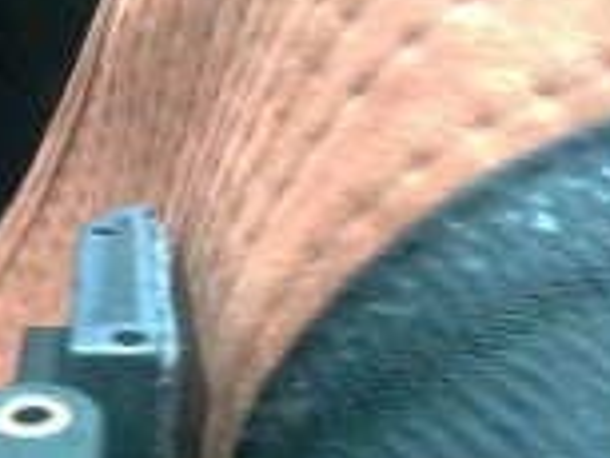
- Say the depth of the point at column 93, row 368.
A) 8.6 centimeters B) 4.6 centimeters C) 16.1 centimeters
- A
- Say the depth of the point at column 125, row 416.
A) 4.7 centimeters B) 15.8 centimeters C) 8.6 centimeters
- C
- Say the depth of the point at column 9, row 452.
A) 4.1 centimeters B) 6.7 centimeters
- B
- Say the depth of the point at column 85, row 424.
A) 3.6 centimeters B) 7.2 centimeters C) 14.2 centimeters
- B
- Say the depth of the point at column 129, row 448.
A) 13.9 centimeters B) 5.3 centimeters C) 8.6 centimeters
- C
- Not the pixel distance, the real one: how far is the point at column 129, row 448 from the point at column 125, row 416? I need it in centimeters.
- 0.3 centimeters.
